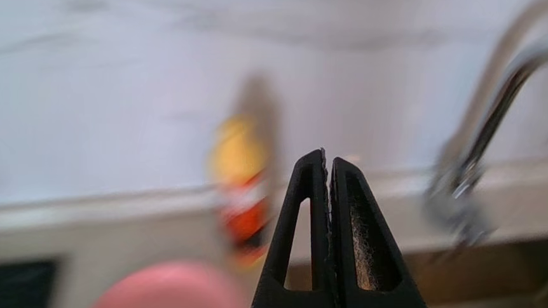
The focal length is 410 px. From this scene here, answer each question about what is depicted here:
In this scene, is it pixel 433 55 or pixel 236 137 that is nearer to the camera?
pixel 236 137

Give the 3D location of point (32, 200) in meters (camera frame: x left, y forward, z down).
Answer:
(0.327, 0.559, 0.065)

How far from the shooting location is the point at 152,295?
20.45 inches

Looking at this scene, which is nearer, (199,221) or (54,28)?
(54,28)

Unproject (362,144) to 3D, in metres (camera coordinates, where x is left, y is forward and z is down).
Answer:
(-0.122, 0.566, -0.012)

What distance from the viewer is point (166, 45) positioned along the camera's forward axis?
416 millimetres

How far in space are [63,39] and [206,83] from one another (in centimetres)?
14.1

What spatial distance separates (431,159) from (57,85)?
1.633 ft

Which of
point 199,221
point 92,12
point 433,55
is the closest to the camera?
point 92,12

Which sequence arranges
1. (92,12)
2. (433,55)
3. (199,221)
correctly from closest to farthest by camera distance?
(92,12) → (433,55) → (199,221)

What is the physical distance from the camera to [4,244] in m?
0.57

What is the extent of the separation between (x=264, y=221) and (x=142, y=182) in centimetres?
18.6

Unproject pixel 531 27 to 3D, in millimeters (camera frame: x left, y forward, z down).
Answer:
(-291, 466, -142)

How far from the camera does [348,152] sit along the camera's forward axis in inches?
22.51

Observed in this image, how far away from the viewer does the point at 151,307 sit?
51.2 centimetres

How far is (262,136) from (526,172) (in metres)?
0.45

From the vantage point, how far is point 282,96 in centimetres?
48.7

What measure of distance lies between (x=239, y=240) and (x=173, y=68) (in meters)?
0.21

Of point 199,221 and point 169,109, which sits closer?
point 169,109

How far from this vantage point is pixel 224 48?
16.92 inches

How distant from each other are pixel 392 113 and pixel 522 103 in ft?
0.61

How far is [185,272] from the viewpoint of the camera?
524 mm

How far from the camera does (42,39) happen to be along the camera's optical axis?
1.290 feet
